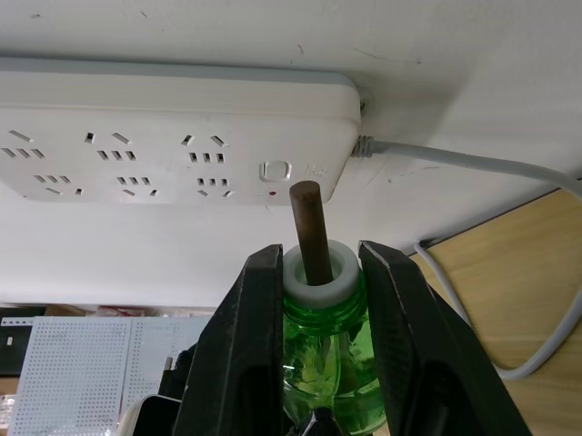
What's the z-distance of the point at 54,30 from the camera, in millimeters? 127
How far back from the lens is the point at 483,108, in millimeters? 177
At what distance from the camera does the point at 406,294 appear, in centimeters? 7.0
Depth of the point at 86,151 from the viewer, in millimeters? 159
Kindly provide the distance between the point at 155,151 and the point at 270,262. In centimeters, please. 10.5
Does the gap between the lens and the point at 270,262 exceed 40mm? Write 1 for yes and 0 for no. 1
